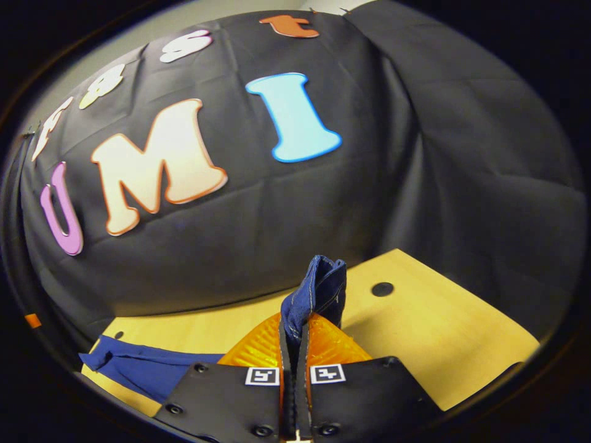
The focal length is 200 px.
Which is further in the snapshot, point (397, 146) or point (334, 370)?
point (397, 146)

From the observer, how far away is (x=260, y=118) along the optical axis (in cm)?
40.5

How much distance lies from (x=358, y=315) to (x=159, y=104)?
0.77 m

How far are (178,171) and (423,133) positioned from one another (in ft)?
2.45

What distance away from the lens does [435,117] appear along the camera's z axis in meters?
0.44

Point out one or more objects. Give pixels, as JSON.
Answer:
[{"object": "waistband", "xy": [319, 292]}, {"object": "jeans", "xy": [140, 369]}]

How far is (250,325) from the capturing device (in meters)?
0.39

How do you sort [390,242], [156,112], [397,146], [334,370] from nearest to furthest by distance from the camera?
[334,370]
[156,112]
[397,146]
[390,242]

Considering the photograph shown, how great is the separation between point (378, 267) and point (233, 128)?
0.56 metres

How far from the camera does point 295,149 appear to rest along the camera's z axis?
427 mm

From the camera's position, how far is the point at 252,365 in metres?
0.07

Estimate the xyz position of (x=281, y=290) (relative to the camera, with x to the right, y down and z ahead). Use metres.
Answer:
(-0.038, 0.216, 0.510)

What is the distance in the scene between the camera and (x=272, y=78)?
39.1 cm

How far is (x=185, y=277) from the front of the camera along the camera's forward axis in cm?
43.5

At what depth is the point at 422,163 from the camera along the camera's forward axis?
525 millimetres

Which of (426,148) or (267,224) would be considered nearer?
(267,224)

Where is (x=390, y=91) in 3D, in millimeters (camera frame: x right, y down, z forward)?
(317, -495, 462)

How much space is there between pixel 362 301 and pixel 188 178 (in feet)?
1.65
